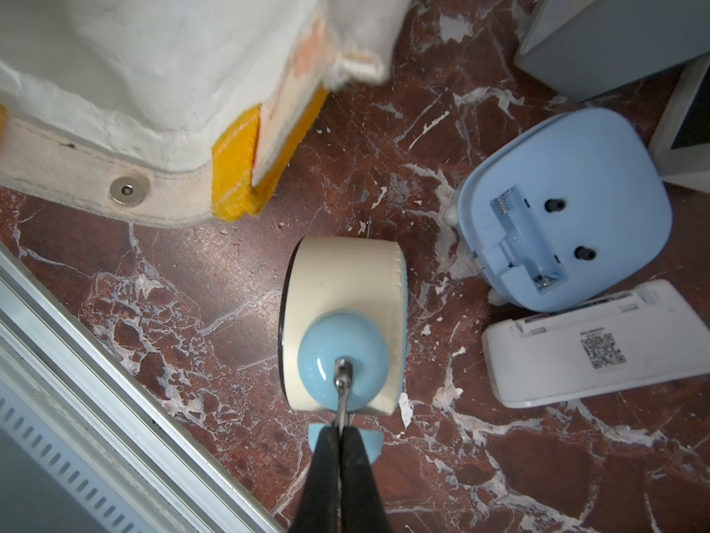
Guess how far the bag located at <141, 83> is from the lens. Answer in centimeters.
16.6cm

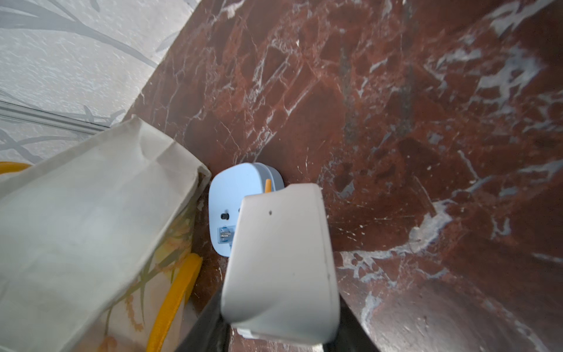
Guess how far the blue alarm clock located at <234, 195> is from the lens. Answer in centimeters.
20.8cm

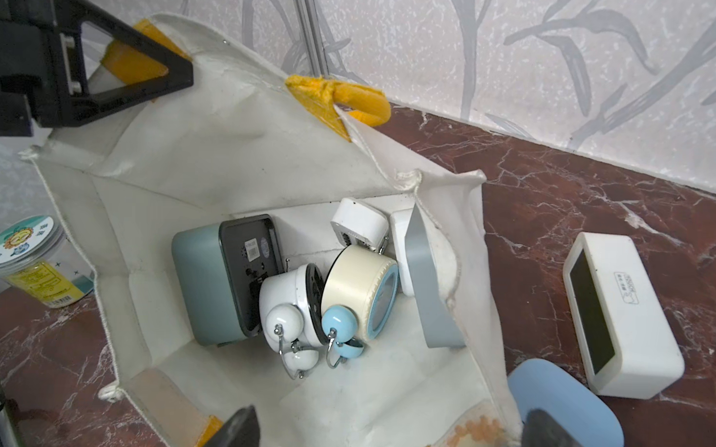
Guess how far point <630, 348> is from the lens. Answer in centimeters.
24.1cm

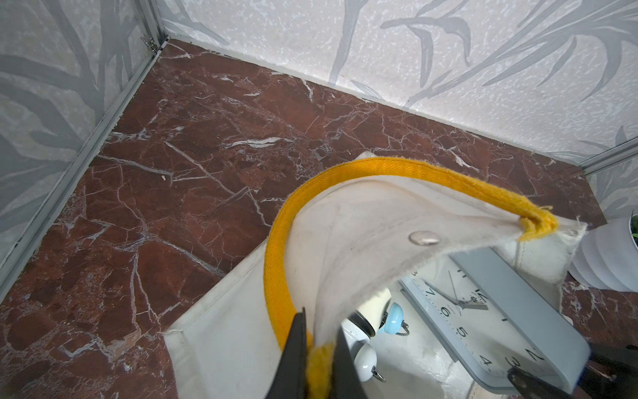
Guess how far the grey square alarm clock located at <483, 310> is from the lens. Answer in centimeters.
20.3cm

